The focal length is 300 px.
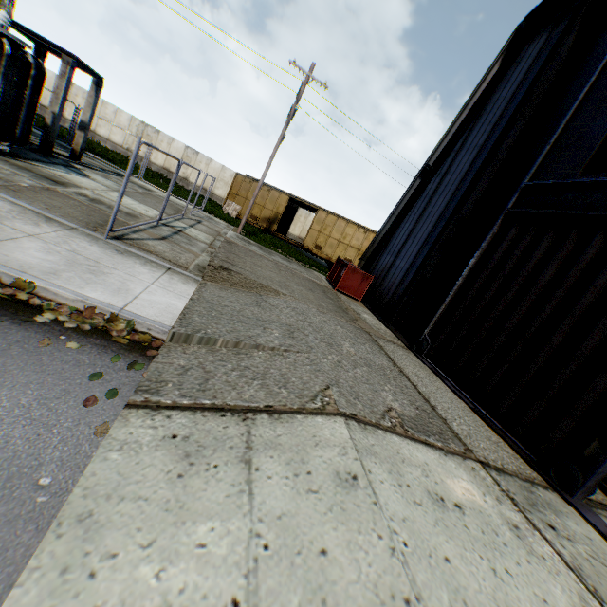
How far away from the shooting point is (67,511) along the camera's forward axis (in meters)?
2.04

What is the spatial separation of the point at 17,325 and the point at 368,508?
4.03 metres

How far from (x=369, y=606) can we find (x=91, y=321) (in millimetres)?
4165

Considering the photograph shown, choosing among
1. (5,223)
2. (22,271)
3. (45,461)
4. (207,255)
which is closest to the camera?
(45,461)

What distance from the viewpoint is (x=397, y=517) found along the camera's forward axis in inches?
97.1

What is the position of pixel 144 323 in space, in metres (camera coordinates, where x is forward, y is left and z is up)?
(4.28, 2.24, -0.29)

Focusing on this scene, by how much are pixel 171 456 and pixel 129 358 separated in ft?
5.47

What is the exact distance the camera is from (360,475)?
274 cm

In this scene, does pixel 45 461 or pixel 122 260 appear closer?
pixel 45 461

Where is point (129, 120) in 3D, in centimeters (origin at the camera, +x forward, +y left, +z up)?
(2744, 1573, 1651)

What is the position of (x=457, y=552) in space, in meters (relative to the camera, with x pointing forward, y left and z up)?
(2.43, -1.23, -1.99)

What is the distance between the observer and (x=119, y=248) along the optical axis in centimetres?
641

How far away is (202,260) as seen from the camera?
8672mm

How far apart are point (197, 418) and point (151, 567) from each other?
132cm

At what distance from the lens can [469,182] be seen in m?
9.89

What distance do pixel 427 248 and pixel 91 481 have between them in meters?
10.6

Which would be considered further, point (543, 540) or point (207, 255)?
point (207, 255)

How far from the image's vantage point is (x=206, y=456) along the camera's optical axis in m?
2.65

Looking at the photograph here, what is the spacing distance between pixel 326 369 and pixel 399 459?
1.59m

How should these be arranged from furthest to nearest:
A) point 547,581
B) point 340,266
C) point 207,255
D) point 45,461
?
point 340,266, point 207,255, point 547,581, point 45,461

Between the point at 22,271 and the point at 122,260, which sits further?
the point at 122,260

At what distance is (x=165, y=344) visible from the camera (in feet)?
14.3

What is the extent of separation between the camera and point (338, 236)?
78.2ft
